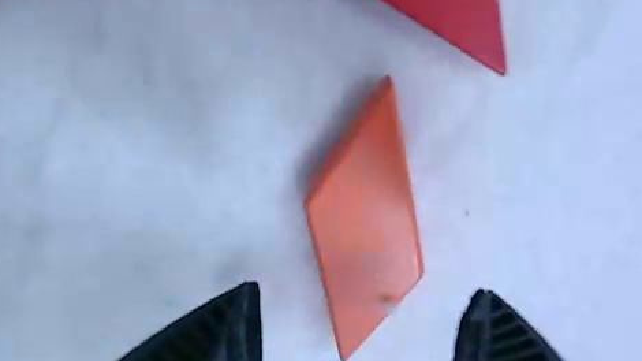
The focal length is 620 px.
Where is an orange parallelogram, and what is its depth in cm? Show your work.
Position in the image: (366, 223)
Edge pixels: (308, 228), (415, 209)
Apparent span = √((415 - 308)² + (228 - 209)²) = 109 px
Physical span ≈ 2.8 cm
Depth = focal length · physical span / apparent span = 620 · 2.8 / 109 = 15.9 cm
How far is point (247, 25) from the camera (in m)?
0.140
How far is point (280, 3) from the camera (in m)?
0.137
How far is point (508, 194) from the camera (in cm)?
16.0
